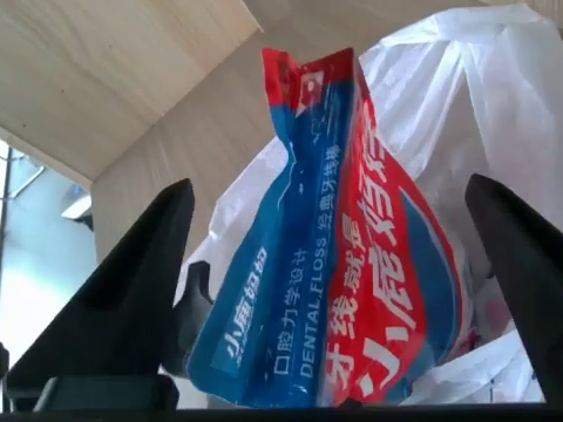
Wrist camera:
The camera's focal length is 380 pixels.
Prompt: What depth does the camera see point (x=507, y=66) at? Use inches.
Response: ~6.3 in

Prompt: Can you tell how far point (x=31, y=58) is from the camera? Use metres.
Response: ~0.445 m

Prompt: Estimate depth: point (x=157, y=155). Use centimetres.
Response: ~48.5 cm

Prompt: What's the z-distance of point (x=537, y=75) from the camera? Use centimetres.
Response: ~14.8 cm

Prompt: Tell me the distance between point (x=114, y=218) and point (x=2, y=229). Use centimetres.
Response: ~235.4 cm

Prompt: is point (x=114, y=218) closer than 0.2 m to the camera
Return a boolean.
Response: false

